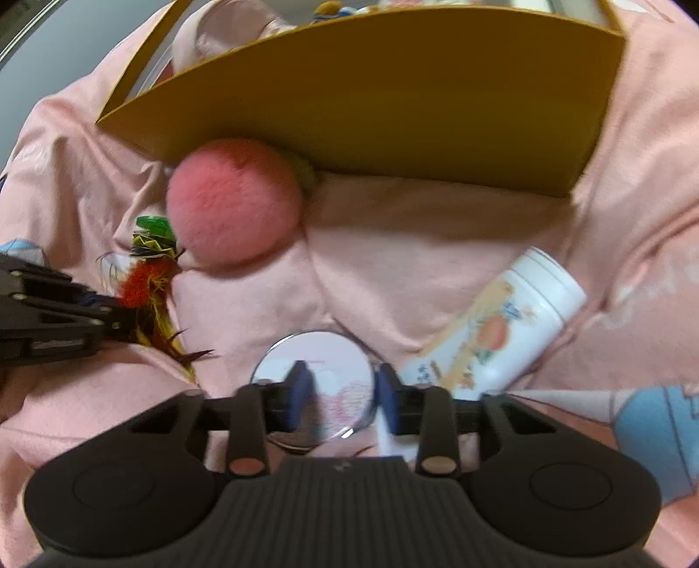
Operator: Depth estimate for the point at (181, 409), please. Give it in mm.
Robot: About 75 mm
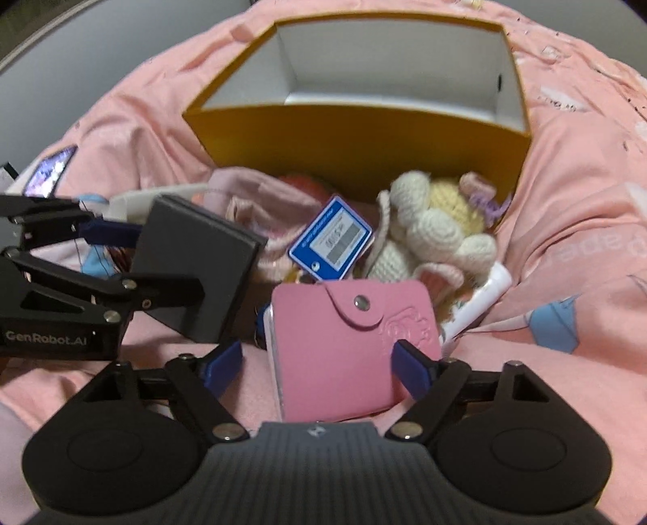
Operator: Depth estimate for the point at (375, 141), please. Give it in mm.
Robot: About 206 mm
